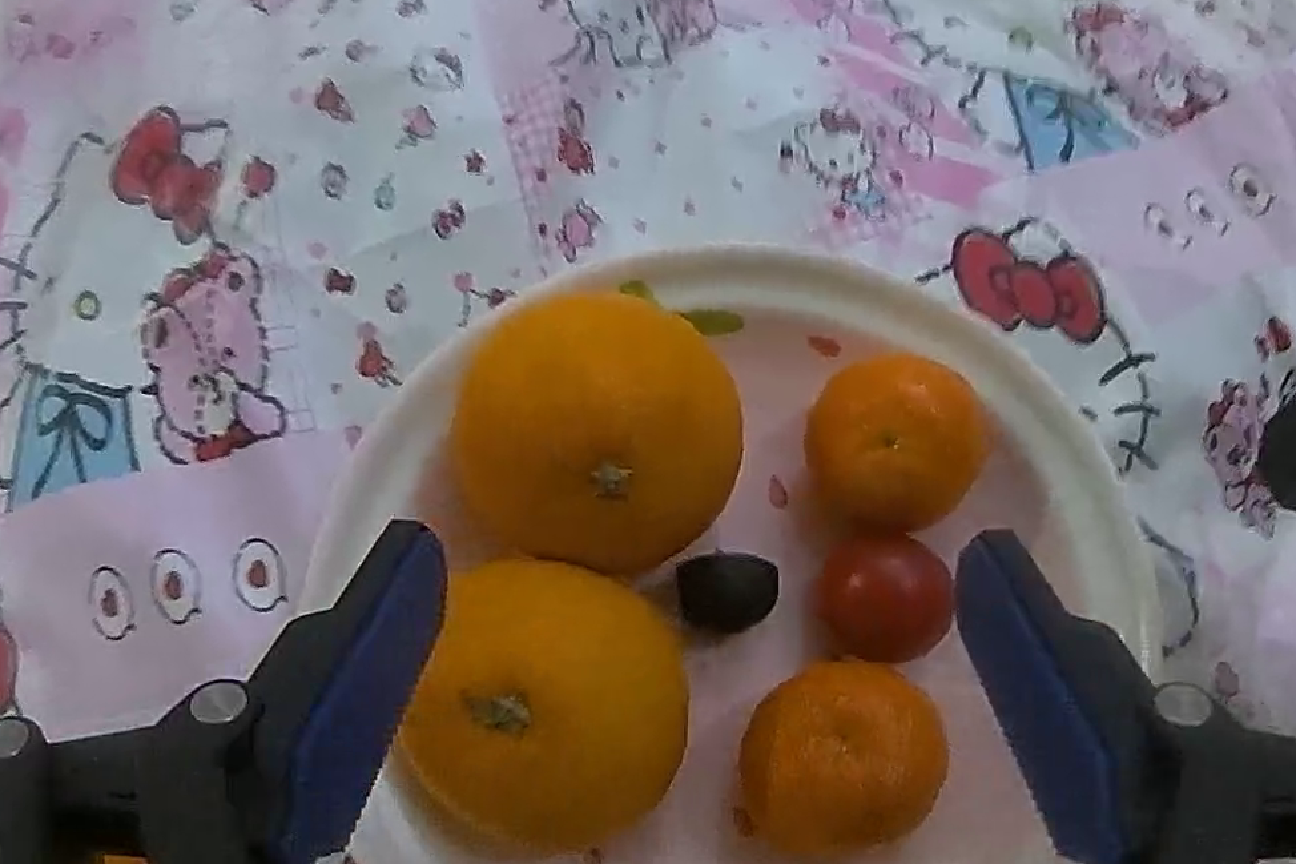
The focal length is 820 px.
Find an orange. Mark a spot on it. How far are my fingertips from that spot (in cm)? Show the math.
Where the fingertips would meet: at (696, 538), depth ~ 13.1 cm
Orange: at (594, 426), depth ~ 15.8 cm
Forward = object depth - fingertip depth = 15.8 - 13.1 = 2.7 cm
Right of the fingertips ~ -2.0 cm
Down from the fingertips ~ -1.5 cm
Straight-line distance = sqrt(forward**2 + right**2 + down**2) = sqrt(2.7**2 + (-2.0)**2 + (-1.5)**2) = 3.7 cm
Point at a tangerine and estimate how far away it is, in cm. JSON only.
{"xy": [844, 758], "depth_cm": 14.8}
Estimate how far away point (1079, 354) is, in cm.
21.2
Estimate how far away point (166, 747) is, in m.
0.061
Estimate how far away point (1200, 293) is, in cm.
21.9
